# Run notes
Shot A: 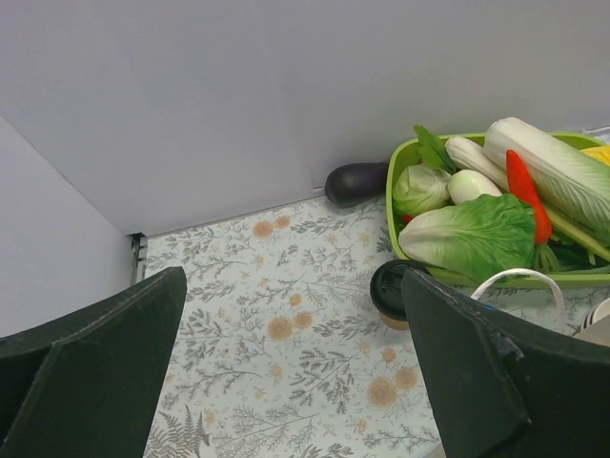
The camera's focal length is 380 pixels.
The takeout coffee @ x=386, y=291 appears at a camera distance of 20 inches.
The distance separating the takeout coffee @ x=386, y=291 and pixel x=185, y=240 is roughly 17 inches.
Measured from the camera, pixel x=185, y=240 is 29 inches away.
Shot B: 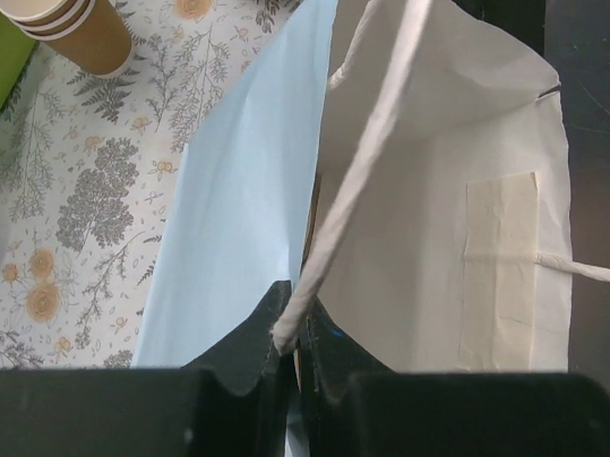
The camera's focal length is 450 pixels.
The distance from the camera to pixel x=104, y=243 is 18 inches.
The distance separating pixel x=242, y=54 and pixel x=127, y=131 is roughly 6 inches.
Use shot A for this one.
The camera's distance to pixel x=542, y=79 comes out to 24 inches.
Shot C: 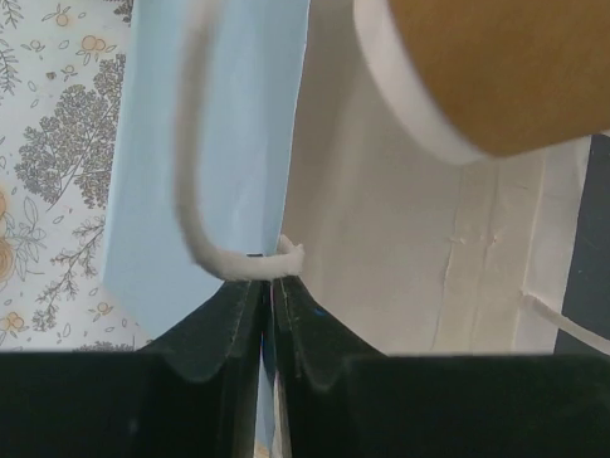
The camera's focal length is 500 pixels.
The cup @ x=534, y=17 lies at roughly 4 inches from the camera.
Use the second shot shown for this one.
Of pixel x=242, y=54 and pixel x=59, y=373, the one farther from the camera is pixel x=242, y=54.
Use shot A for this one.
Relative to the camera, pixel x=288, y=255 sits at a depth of 27 inches.
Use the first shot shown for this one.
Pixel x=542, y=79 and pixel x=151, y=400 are 29 inches apart.
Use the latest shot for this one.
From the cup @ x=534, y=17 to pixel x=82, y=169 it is 14 inches.
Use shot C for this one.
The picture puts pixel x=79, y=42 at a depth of 14 inches.
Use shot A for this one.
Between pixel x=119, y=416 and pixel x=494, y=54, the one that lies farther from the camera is pixel x=494, y=54.
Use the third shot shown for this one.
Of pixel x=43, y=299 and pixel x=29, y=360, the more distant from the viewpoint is pixel x=43, y=299.
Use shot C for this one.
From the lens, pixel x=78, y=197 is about 14 inches away.
